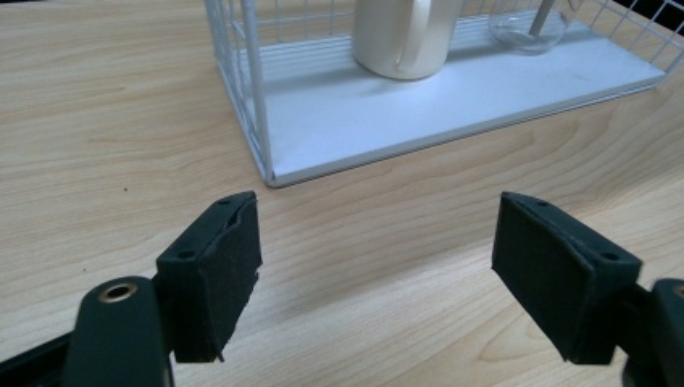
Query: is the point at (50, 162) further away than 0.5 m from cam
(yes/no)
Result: no
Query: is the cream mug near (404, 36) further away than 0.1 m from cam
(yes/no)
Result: yes
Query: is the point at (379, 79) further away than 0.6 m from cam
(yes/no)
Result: no
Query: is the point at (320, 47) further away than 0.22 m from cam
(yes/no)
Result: yes
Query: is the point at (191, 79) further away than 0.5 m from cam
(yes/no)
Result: no
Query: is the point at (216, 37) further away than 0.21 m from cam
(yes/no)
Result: yes
